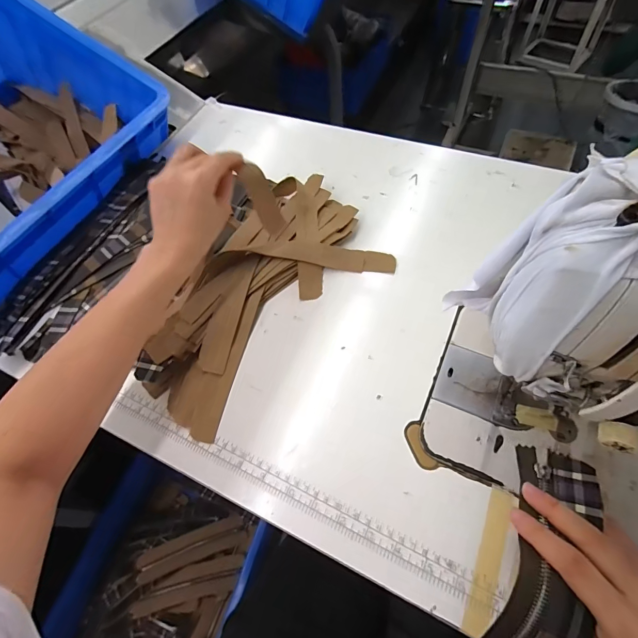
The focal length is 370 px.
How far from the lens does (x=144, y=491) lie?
3.314 feet

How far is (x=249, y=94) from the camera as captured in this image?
153.9 cm

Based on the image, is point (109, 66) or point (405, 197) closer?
point (405, 197)

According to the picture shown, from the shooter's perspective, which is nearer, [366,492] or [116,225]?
[366,492]

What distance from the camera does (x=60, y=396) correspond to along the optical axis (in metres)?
0.267

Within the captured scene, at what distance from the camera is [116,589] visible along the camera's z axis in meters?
0.860

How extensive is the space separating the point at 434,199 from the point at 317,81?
3.508 feet

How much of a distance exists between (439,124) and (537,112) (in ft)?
1.305

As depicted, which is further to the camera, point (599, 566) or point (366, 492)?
point (366, 492)

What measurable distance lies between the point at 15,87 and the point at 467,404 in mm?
864

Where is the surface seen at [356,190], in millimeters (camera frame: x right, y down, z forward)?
(52, -179, 516)

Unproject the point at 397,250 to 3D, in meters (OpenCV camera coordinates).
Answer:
(0.095, -0.084, 0.452)

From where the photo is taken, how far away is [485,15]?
131.6 centimetres

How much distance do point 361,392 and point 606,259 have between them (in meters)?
0.245

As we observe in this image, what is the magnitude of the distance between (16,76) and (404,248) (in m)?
0.749

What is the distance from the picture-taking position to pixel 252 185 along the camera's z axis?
0.402 metres

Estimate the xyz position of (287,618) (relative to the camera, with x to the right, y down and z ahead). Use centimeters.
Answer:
(-3.8, 35.9, 44.5)

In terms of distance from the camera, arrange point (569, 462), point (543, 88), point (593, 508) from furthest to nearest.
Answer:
point (543, 88) > point (569, 462) > point (593, 508)

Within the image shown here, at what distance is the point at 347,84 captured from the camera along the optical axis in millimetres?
1361

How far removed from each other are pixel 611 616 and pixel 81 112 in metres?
0.877

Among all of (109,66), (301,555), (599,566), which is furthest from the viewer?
(109,66)

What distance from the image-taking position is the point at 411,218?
0.480m

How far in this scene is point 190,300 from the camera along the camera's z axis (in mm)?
426
